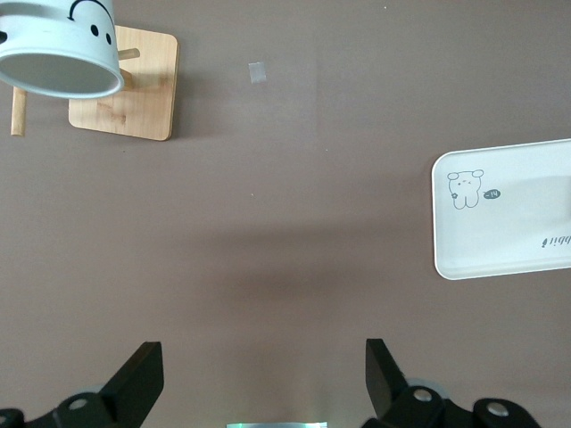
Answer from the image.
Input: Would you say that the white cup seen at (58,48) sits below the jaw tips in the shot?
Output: No
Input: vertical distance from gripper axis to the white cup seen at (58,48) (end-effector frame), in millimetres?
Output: 181 mm up
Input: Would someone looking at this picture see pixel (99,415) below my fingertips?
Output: Yes
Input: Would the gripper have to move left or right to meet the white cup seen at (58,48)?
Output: Left
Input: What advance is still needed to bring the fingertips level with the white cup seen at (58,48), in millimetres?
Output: About 111 mm
